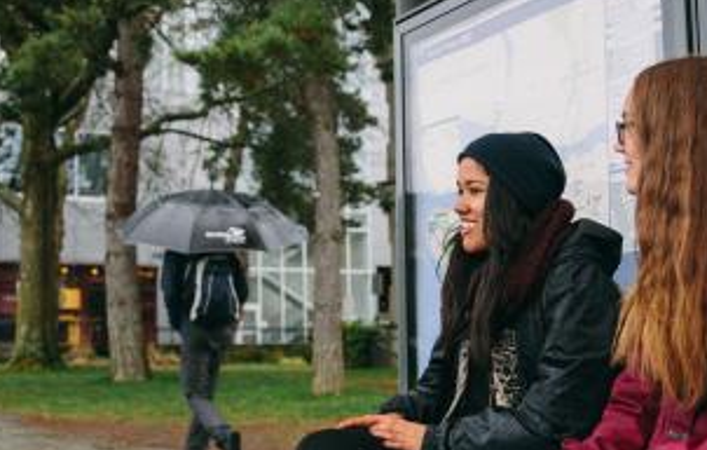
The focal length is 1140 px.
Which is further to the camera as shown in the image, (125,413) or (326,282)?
(326,282)

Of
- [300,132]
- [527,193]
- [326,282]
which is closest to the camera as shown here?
[527,193]

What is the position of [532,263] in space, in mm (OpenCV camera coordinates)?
(486, 106, 3099)

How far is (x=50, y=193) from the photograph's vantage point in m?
25.2

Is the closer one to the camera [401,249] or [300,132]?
[401,249]

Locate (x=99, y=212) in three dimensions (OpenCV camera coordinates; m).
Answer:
(-11.00, -0.55, 48.84)

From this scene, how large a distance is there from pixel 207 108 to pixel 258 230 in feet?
43.6

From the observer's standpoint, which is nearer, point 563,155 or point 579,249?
point 579,249

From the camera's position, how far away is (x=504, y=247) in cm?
317

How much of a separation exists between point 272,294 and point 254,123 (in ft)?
86.4

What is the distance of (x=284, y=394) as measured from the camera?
1848 cm

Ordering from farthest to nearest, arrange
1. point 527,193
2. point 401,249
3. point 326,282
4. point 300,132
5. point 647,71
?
1. point 300,132
2. point 326,282
3. point 401,249
4. point 527,193
5. point 647,71

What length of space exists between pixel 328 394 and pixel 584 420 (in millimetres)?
15377

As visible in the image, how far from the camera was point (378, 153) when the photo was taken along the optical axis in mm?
41857

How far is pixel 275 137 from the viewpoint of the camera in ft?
76.7

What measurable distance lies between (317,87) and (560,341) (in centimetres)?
1639

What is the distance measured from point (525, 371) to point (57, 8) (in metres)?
14.6

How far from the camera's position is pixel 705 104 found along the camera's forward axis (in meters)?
2.57

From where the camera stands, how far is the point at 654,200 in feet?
8.49

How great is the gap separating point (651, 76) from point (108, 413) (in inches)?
524

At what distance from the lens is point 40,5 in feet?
53.7

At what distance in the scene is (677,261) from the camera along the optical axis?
250 cm

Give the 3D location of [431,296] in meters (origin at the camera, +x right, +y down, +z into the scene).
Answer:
(0.33, 0.30, 4.80)
